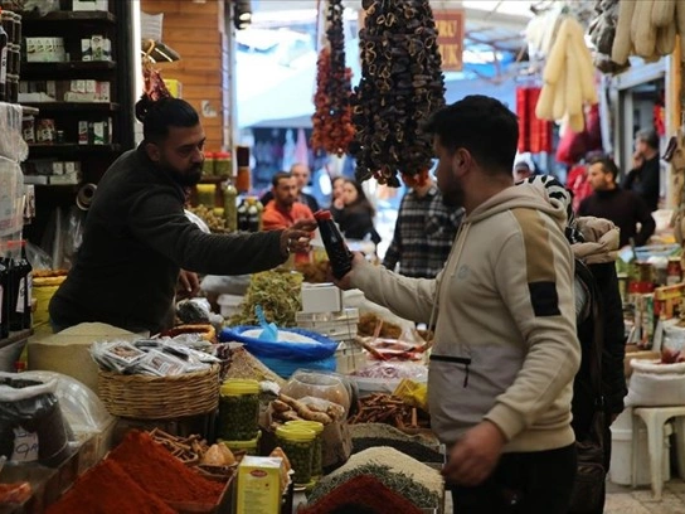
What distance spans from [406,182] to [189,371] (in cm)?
231

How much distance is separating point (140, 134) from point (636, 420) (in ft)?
11.3

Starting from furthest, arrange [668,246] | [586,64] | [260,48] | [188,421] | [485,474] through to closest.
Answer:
[260,48], [586,64], [668,246], [188,421], [485,474]

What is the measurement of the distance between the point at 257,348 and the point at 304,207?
624 centimetres

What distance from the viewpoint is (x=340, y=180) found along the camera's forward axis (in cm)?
1269

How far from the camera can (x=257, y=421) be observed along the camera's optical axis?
3996 mm

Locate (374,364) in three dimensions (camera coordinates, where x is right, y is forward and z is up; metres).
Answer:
(0.16, 5.82, -0.53)

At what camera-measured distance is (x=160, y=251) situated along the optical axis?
4.26 meters

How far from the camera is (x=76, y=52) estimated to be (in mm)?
6695

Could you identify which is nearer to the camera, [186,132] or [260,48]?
[186,132]

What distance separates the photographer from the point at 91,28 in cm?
676

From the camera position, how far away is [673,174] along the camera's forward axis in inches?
333

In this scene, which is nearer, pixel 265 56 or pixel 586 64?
pixel 586 64

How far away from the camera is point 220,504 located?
3.23 metres

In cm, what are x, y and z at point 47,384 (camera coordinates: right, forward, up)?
(-82, 325, -36)

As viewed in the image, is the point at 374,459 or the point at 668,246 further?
the point at 668,246

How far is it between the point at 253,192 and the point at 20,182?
1574cm

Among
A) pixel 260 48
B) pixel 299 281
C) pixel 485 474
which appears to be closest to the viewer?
pixel 485 474

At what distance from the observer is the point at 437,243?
8.38 m

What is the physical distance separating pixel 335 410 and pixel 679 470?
3912 millimetres

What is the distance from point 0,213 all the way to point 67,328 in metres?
0.76

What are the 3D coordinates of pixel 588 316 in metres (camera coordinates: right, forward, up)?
(0.90, 4.35, -0.22)

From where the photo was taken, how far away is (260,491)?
133 inches
